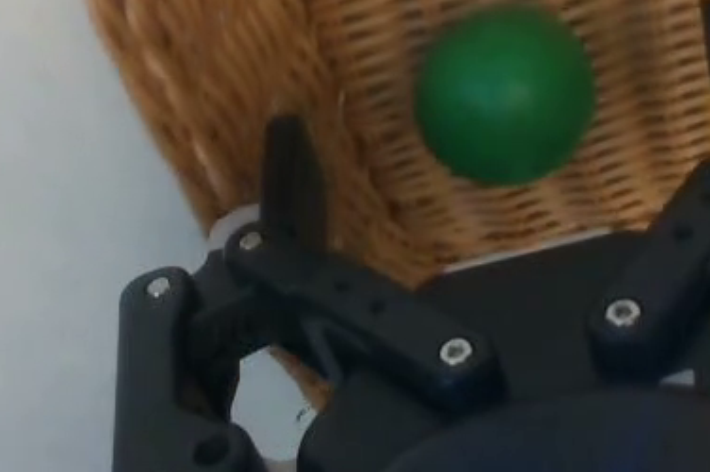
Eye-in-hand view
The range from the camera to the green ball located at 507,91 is 10.2 inches.
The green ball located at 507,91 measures 1.7 inches across.
